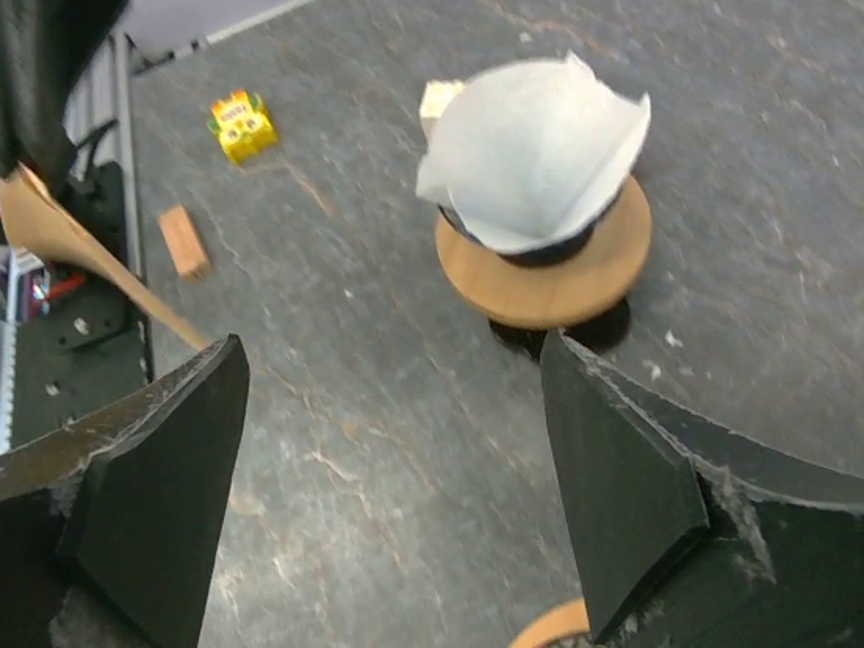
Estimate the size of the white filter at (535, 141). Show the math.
Real size ≈ 9.8 cm
Edge pixels: (480, 241), (580, 62)
Size in pixels = sqrt((580 - 480)^2 + (241 - 62)^2) = 205 px
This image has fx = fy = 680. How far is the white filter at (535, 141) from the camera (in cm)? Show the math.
Depth = focal length * real size / size in pixels = 680 * 9.8 / 205 = 32.5 cm
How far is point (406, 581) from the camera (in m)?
0.393
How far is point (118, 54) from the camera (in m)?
0.746
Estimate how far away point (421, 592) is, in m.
0.387
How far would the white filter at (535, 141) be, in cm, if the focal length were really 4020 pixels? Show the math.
Depth = focal length * real size / size in pixels = 4020 * 9.8 / 205 = 192.2 cm
